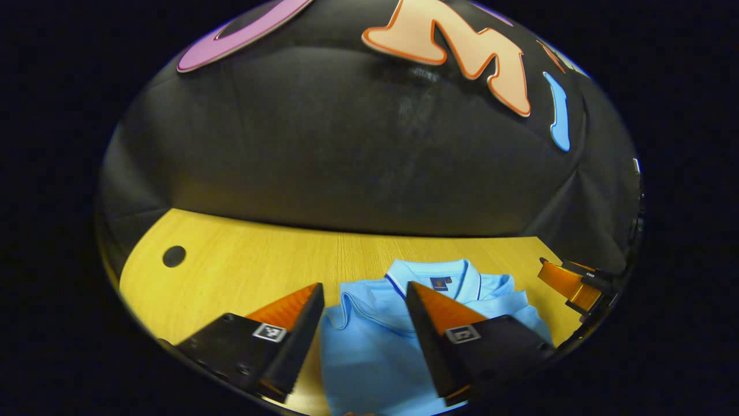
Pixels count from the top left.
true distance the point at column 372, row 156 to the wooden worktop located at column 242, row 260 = 24.1 cm
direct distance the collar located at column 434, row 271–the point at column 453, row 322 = 19.1 cm
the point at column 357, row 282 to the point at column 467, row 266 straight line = 18.7 cm
